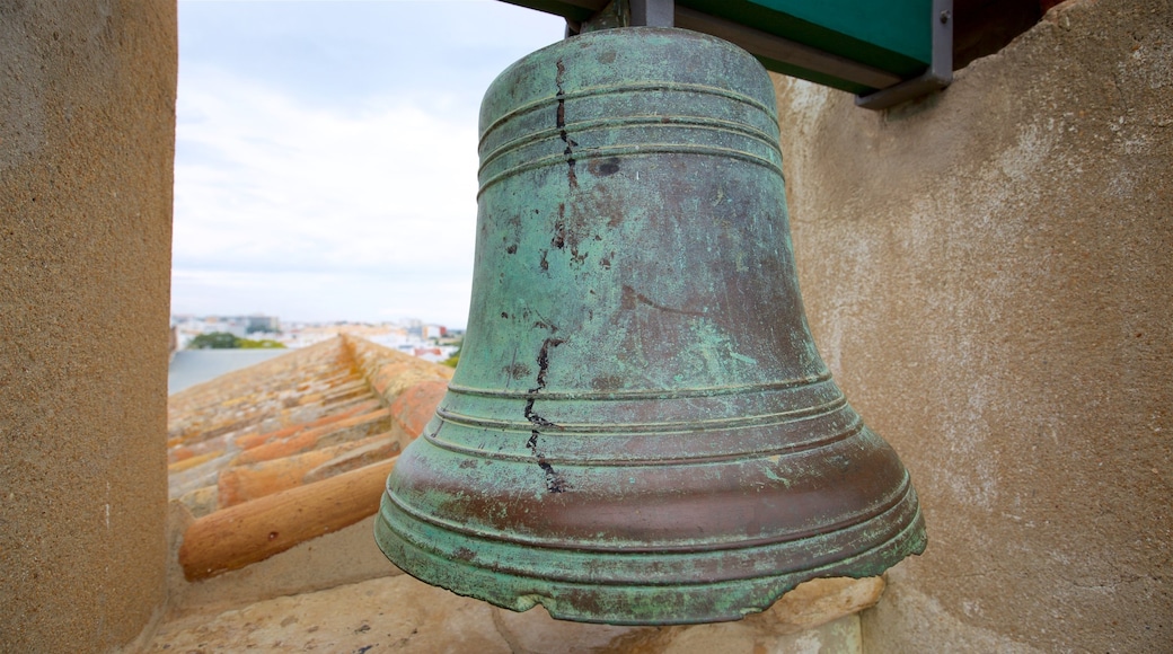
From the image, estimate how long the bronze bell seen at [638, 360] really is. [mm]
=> 600 millimetres
